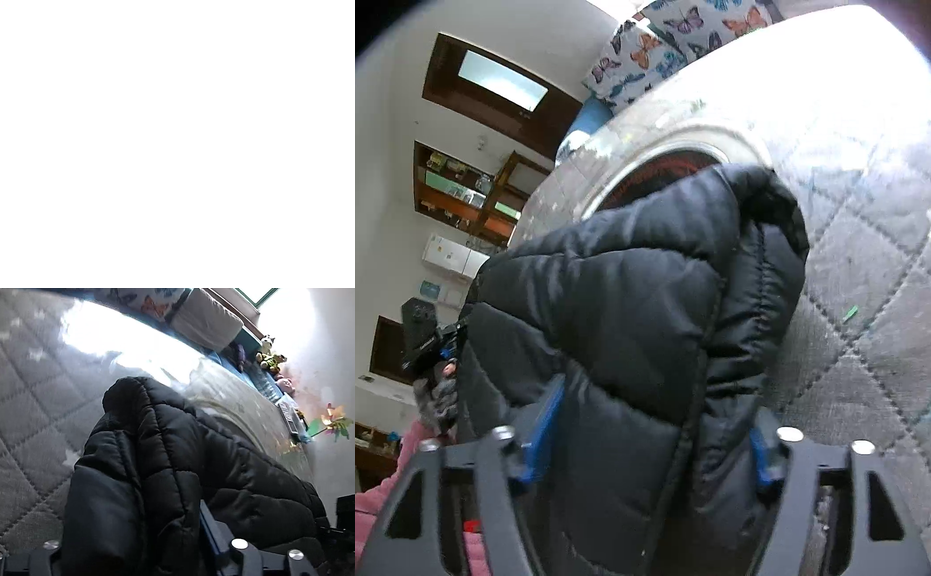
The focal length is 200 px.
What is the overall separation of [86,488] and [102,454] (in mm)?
19

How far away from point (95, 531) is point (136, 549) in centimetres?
1.8

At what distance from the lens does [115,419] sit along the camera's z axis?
0.372 feet

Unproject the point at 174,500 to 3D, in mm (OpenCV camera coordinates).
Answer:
(-1, 28, 82)

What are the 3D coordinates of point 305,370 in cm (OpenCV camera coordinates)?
(140.9, -67.3, 181.3)

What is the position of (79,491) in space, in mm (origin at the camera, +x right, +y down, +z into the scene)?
(-41, 25, 76)

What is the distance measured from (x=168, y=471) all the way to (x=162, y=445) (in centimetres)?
1.4

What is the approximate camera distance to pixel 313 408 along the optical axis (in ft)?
5.500

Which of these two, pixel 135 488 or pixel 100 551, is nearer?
pixel 100 551

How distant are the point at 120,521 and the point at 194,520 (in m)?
0.031

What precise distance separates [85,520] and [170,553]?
0.036m

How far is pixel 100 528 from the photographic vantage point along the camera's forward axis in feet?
0.210

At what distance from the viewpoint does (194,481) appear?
92mm

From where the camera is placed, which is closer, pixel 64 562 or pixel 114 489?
pixel 64 562

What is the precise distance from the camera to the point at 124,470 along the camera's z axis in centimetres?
8.9

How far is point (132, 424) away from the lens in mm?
114

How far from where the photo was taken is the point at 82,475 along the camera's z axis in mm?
82

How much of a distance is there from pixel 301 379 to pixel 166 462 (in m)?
2.292

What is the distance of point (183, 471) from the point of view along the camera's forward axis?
0.092 metres

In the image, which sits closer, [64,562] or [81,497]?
[64,562]

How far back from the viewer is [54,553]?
0.056 meters
